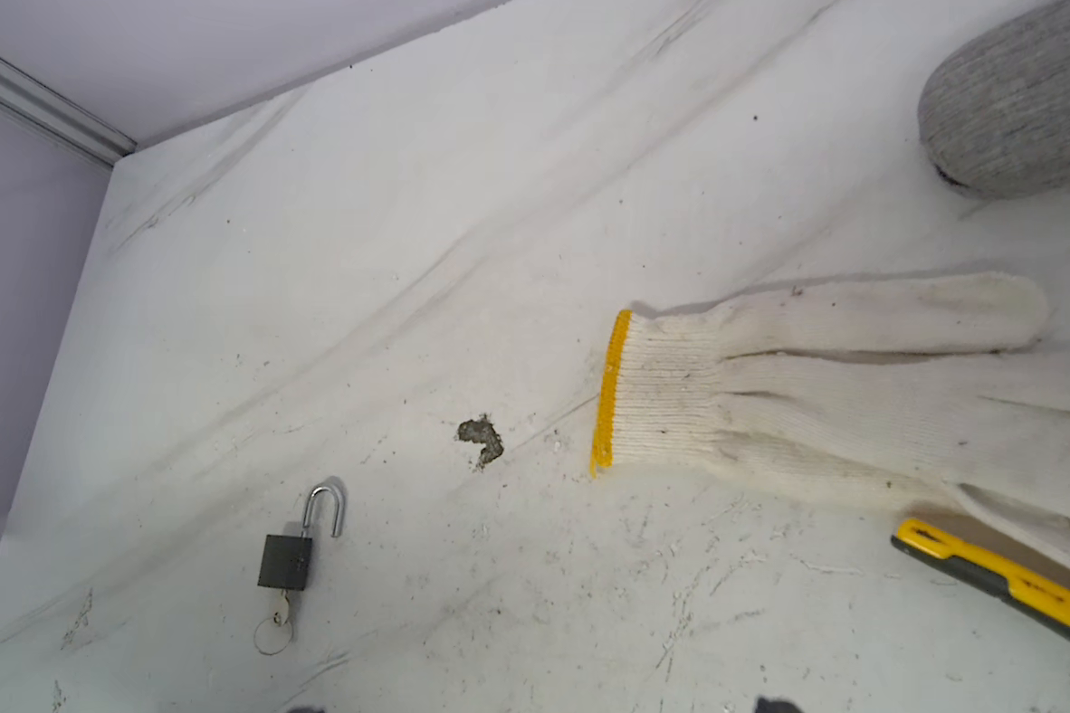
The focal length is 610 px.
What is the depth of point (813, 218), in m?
0.261
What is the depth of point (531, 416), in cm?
30.6
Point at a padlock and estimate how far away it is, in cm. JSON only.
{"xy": [286, 556], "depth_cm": 35.0}
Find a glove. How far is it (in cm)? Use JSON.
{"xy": [817, 394], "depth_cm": 22.5}
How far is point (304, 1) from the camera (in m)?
0.463
